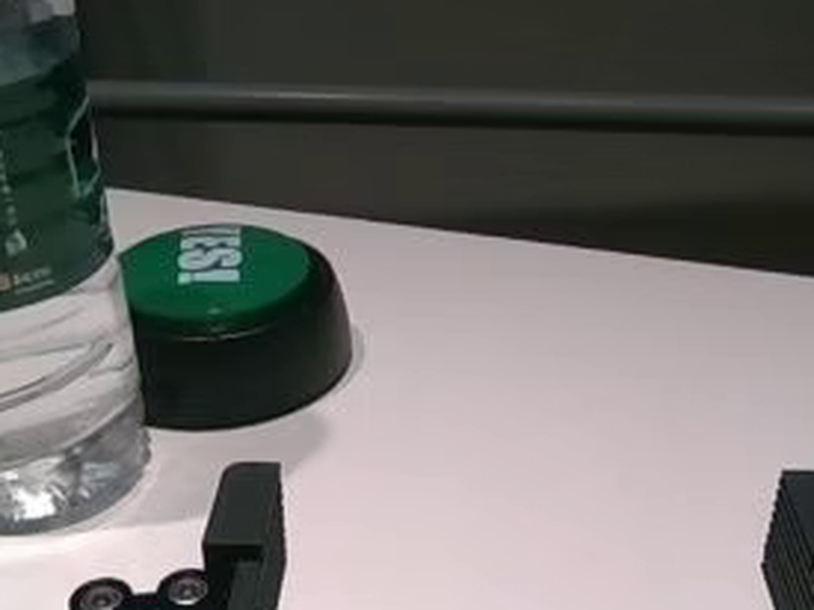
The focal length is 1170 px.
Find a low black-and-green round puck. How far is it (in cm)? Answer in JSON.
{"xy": [238, 306], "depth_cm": 34.6}
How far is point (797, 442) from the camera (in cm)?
34.4
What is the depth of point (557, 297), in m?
0.424
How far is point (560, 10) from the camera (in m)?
0.867
